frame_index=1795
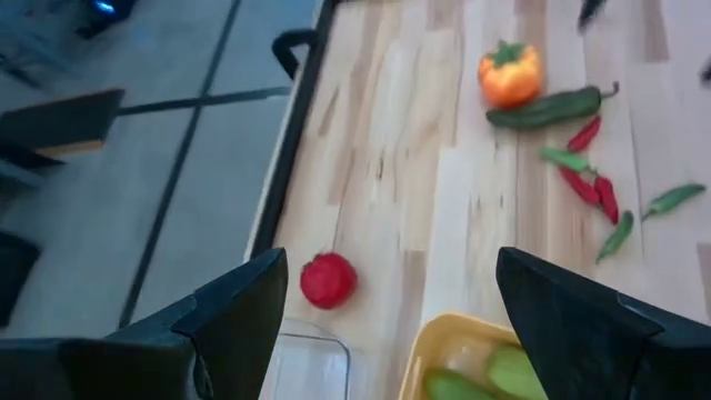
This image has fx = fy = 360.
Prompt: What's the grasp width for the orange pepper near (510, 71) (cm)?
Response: It's about 7.5 cm across.

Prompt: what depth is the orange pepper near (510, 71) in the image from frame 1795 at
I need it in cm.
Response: That's 43.0 cm.

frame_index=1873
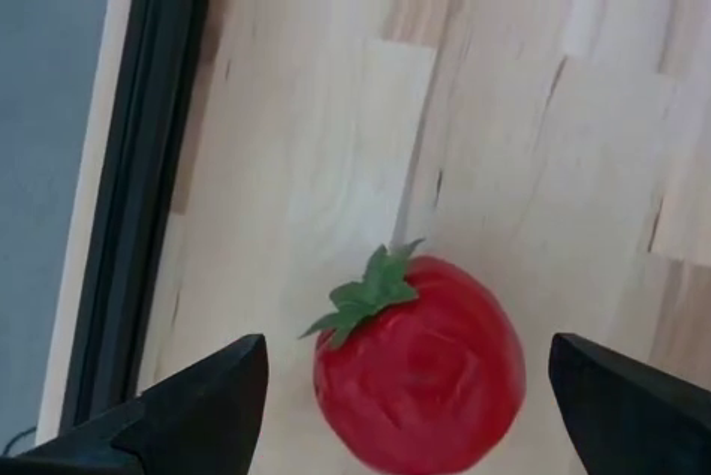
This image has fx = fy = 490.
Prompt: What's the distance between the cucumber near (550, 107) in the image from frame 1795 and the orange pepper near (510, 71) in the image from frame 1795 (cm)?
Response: I'd say 6.5 cm.

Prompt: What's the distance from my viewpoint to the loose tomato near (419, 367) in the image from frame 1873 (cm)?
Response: Its depth is about 13.0 cm.

